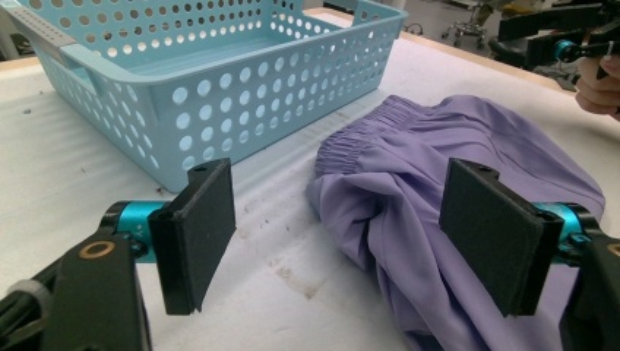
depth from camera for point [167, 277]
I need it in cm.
about 7 cm
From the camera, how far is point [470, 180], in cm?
about 9 cm
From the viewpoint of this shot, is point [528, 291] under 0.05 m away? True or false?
false
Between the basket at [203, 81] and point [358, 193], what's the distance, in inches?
about 4 in
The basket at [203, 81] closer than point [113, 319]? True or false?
false
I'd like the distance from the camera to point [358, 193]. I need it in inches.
about 7 in
